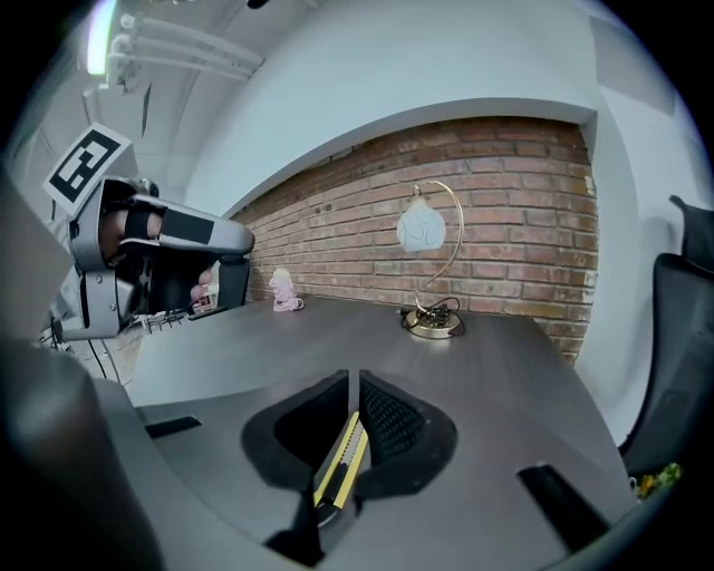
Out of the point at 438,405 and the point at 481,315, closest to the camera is the point at 438,405.
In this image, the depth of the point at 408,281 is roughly 618 mm.
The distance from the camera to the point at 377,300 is 705 mm.
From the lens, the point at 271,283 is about 774 mm away.
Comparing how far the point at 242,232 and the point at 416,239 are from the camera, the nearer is the point at 242,232.
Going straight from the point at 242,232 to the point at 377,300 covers 620 mm.
